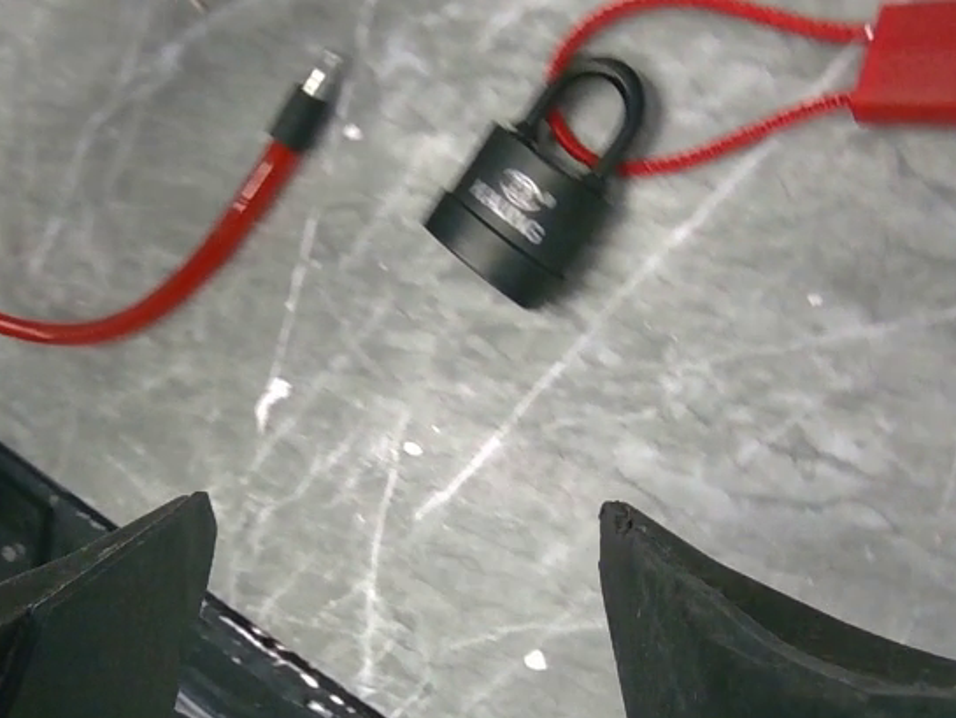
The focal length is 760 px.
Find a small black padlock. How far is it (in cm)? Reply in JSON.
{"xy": [516, 220], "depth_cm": 27.8}
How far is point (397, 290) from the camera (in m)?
0.337
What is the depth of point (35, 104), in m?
0.440
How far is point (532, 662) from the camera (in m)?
0.330
